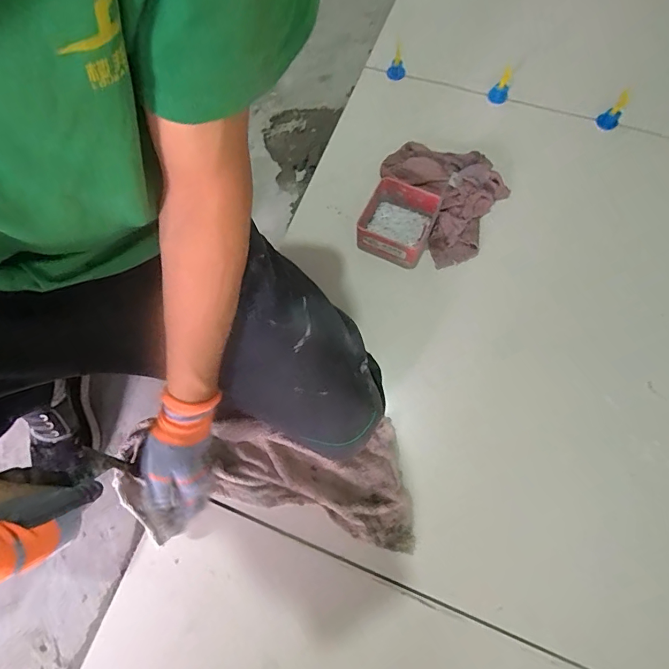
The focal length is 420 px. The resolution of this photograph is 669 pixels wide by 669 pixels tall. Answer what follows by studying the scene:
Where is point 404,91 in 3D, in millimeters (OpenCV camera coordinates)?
(120, -421, 753)

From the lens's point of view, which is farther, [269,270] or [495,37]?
[495,37]

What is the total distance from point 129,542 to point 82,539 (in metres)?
0.073

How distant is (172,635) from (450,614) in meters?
0.343

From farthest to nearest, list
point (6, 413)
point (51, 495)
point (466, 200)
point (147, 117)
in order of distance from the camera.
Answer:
point (466, 200) > point (6, 413) > point (51, 495) > point (147, 117)

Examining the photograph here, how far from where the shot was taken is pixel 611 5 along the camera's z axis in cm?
84.6

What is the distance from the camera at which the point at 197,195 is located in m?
0.323

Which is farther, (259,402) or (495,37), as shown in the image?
(495,37)

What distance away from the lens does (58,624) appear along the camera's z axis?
53.9 centimetres

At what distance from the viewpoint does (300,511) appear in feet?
1.757

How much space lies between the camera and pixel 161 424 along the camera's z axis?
0.406m

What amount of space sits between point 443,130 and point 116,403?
694 millimetres

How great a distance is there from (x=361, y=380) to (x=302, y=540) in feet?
0.758

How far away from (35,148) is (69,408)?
1.526 feet

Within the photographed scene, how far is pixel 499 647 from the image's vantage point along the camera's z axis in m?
0.485

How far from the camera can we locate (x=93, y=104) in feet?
0.692

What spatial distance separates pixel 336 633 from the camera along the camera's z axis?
1.618 feet

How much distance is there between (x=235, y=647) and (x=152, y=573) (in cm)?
13.8

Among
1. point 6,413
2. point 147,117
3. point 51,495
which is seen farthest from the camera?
point 6,413

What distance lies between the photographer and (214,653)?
0.493m

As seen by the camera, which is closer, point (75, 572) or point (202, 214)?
point (202, 214)

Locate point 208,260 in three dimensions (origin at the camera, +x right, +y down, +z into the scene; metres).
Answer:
(-0.105, -0.060, 0.347)

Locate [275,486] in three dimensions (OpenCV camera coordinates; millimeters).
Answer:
(-78, 201, 541)
